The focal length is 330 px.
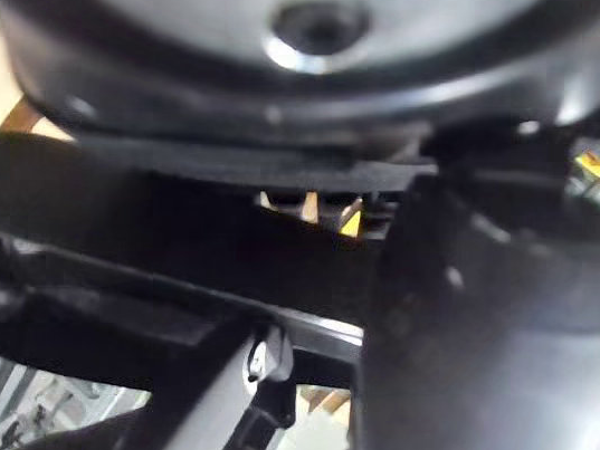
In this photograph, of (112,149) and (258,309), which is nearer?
(112,149)

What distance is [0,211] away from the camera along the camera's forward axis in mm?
89

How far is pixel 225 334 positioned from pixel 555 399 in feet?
0.239

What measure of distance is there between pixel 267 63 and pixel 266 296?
2.35 inches

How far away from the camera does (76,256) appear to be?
0.089m

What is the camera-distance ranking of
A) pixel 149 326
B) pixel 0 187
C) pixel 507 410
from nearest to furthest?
pixel 507 410 → pixel 0 187 → pixel 149 326

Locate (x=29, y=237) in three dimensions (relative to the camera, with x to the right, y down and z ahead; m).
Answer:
(-0.070, 0.003, 0.089)

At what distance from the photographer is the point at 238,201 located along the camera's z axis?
0.097 m

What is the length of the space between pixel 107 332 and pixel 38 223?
84 mm

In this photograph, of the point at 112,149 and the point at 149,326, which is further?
the point at 149,326

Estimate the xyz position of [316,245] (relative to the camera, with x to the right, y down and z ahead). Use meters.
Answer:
(0.005, 0.006, 0.101)

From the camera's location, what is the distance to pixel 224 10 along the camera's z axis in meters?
0.043

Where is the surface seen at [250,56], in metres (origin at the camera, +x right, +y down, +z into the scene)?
(-0.007, -0.023, 0.047)

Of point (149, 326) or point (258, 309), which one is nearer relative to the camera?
point (258, 309)

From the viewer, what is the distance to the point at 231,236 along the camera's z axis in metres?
0.092

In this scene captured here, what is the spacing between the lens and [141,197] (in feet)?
0.296

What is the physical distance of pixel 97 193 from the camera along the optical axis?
90 mm

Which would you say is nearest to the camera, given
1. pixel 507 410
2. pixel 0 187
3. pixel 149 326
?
pixel 507 410

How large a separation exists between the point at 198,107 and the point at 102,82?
0.014 metres

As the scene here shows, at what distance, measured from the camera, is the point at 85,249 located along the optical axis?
8.8 centimetres

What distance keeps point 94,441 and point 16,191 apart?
0.066 m

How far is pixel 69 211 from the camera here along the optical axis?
0.089m
